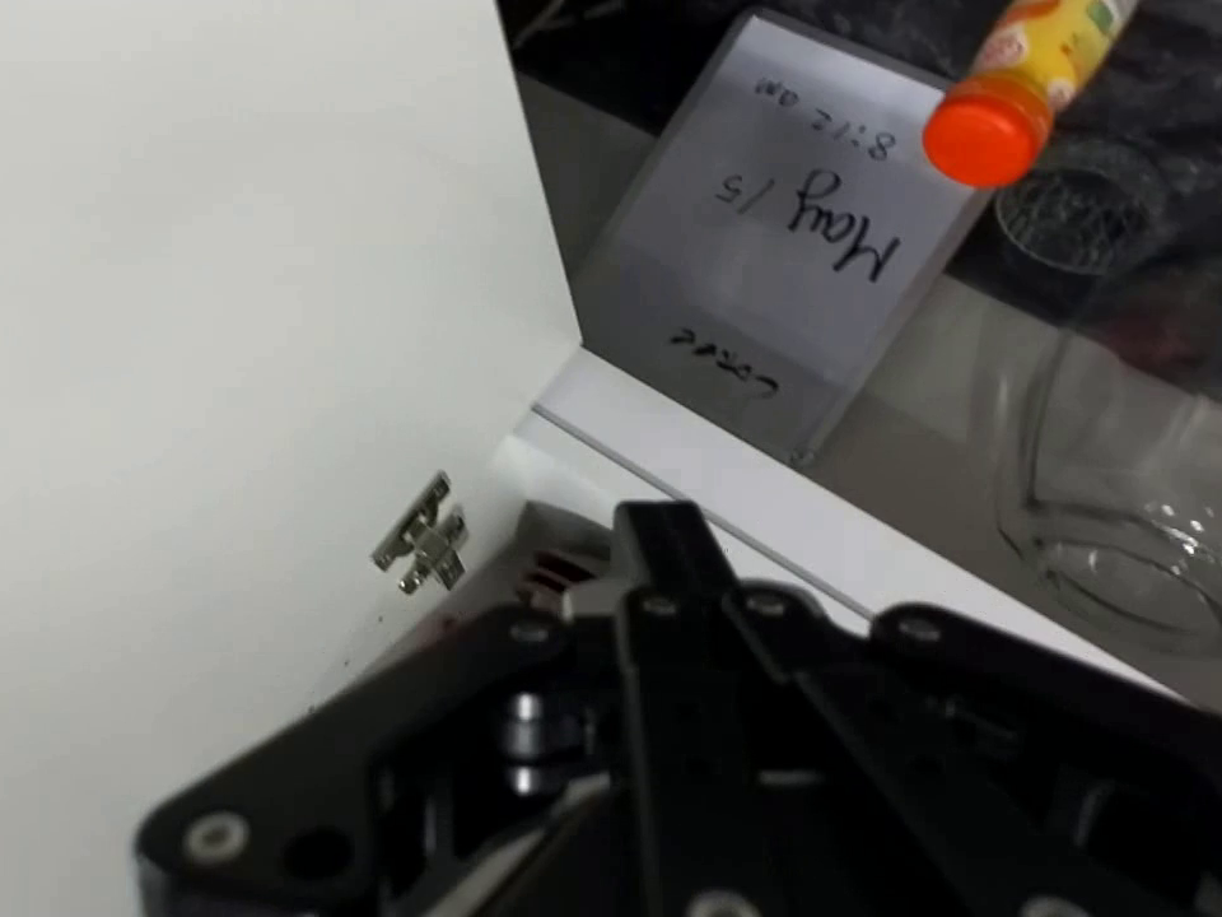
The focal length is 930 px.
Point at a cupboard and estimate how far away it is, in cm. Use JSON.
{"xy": [759, 496], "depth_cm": 50.1}
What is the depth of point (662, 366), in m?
0.857
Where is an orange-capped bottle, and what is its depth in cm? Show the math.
Position in the image: (1026, 84)
Edges: (981, 52), (1062, 107)
Size in the image = sqrt((1062 - 981)^2 + (107 - 52)^2) = 98 px
True size: about 6.1 cm
Depth = focal length * true size / size in the image = 930 * 6.1 / 98 = 57.9 cm
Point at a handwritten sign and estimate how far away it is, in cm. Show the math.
Position in the image: (796, 228)
Edges: (657, 144), (913, 310)
Size in the image = sqrt((913 - 657)^2 + (310 - 144)^2) = 305 px
True size: about 28.9 cm
Depth = focal length * true size / size in the image = 930 * 28.9 / 305 = 88.1 cm
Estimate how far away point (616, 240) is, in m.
0.908
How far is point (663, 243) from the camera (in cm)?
88.7
